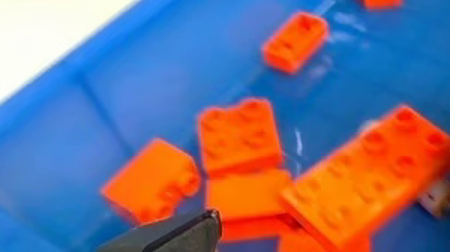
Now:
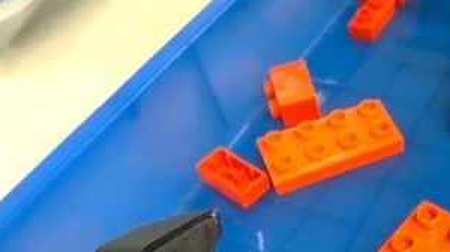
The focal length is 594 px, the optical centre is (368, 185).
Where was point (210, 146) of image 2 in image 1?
[291, 11]
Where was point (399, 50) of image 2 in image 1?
out of view
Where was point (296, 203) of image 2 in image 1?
[370, 76]
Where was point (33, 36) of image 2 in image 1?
out of view
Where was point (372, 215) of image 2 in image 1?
[442, 95]
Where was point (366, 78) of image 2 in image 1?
out of view
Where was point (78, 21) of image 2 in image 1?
out of view
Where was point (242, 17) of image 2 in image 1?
out of view
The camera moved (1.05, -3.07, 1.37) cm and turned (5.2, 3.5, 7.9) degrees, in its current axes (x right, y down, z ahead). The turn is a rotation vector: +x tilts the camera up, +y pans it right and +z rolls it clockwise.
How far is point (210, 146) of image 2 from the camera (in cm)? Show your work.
Match in image 1: (291, 11)
Lens distortion: small
Without the rotation = (291, 11) rotated by (-5.2, -3.5, -7.9) degrees = (237, 81)
Shift in y = 81 - 146 = -65 px
Pixels from centre = 81 - 185 = -104 px
Depth = (focal length · move down - pixels from centre · move ahead) / shift = (594 · (-3.07) - (-104) · 1.37) / (-65) = (-1823.58 - (-142.48)) / (-65) = -1681.1 / (-65) = 25.9 cm
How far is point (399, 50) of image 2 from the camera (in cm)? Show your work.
Match in image 1: out of view, so can't triangulate
Depth by eye ≈ 31.3 cm
